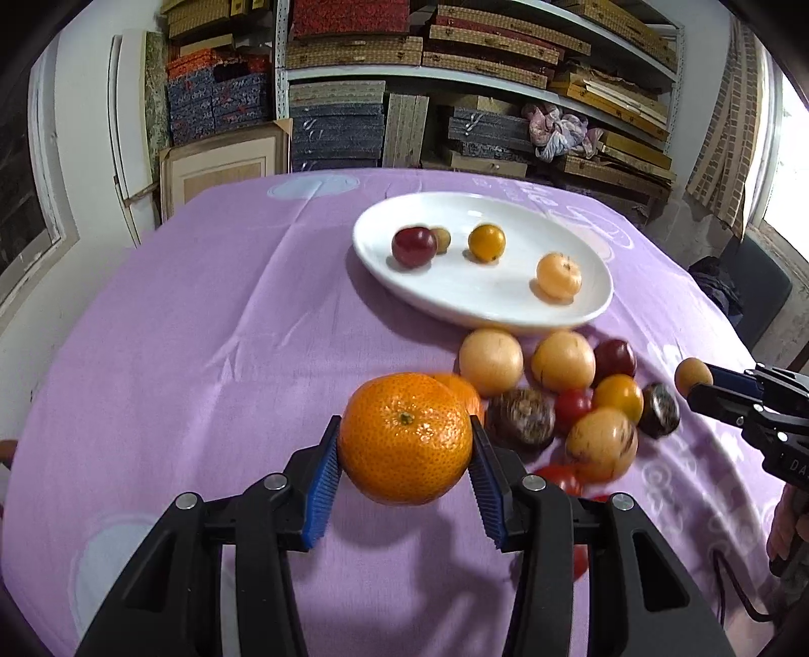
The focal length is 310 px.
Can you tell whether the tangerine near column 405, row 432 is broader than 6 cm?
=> no
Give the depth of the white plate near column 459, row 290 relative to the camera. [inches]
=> In this image, the depth of the white plate near column 459, row 290 is roughly 10 in.
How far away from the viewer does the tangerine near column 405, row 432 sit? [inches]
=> Measured from the camera, the tangerine near column 405, row 432 is 4 in away.
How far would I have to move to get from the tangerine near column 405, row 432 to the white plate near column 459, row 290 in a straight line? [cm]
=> The straight-line distance between the tangerine near column 405, row 432 and the white plate near column 459, row 290 is 19 cm.
